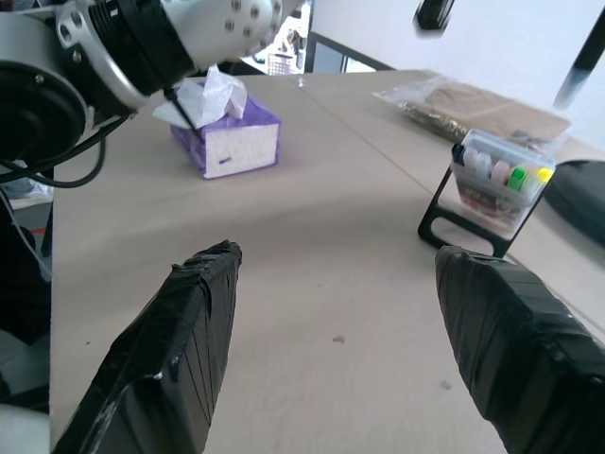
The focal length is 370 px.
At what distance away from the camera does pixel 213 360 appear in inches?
3.05

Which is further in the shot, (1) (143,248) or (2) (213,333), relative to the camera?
(1) (143,248)

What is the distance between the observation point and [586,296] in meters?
0.312

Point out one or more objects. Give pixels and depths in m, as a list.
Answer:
- pen holder (493,184): 0.284 m

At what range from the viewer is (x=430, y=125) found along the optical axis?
21.78 inches

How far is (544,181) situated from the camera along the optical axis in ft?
0.876

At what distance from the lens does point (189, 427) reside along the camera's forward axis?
0.065 m

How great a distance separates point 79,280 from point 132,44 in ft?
0.543

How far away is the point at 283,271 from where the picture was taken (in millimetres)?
290

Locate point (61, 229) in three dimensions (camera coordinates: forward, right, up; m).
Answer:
(0.302, -0.194, -0.002)

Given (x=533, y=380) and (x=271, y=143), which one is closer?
(x=533, y=380)

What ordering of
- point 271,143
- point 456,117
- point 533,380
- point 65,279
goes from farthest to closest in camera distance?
1. point 456,117
2. point 271,143
3. point 65,279
4. point 533,380

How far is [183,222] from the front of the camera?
0.324 m

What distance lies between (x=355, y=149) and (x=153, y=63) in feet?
1.012

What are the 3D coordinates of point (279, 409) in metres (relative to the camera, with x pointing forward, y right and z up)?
(0.206, -0.010, -0.103)

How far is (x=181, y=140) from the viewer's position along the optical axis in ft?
1.330

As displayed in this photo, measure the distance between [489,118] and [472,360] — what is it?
55.3 centimetres

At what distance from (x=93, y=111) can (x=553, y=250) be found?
16.33 inches
